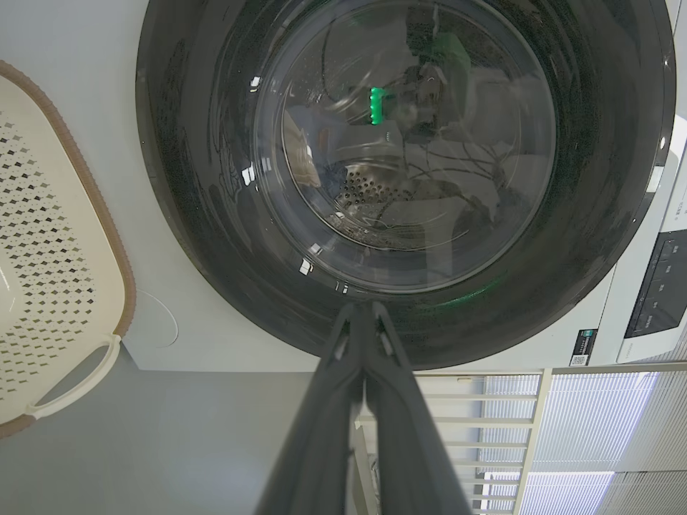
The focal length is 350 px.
Please report the distance between the lens and the dark panel at (x=667, y=279). Reply in plain English. That's 34.9 cm.
From the camera, how far is the surface at (x=655, y=124)? Reply in plain English. About 23.7 cm.
Find the depth of the surface at (x=434, y=320). Reply in plain English. Its depth is about 38.1 cm.
Determine the distance from the dark panel at (x=667, y=279) to the surface at (x=622, y=335). Reply in plain English. About 8.5 cm.
At what distance from the camera does the surface at (x=592, y=309) appear? Reply in plain English. 38.0 cm, roughly.
I want to know how far the surface at (x=8, y=151) is from the surface at (x=592, y=309). Reply in plain English. It's about 64.4 cm.
